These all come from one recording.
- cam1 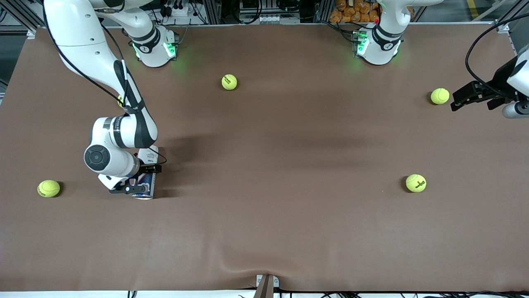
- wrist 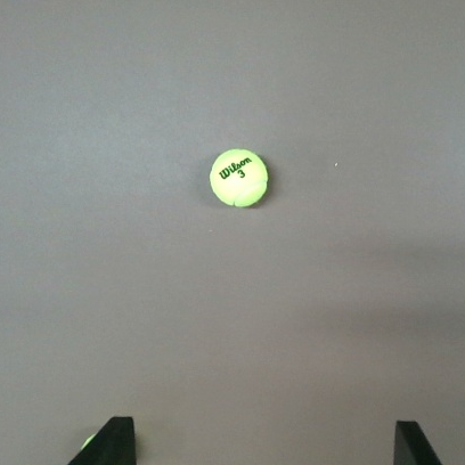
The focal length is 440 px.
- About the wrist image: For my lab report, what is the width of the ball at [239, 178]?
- 7.0 cm
